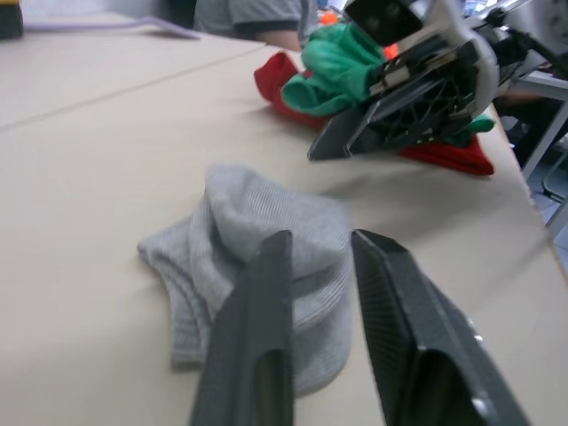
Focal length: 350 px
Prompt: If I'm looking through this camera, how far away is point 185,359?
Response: about 125 mm

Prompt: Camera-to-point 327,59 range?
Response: about 314 mm

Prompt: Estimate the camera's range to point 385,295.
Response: about 70 mm

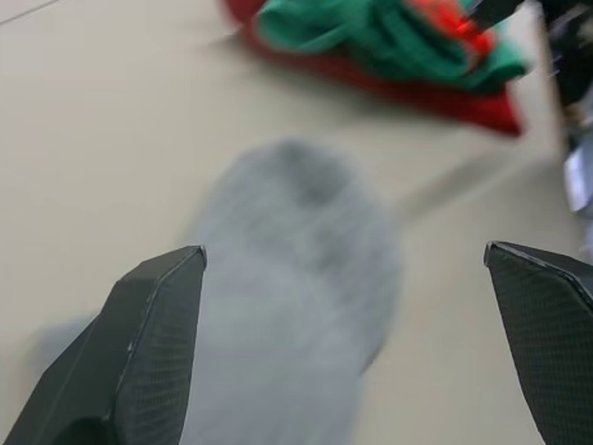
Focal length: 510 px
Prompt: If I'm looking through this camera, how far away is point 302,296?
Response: about 200 mm

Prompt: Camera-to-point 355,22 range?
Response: about 329 mm

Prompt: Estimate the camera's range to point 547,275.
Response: about 80 mm

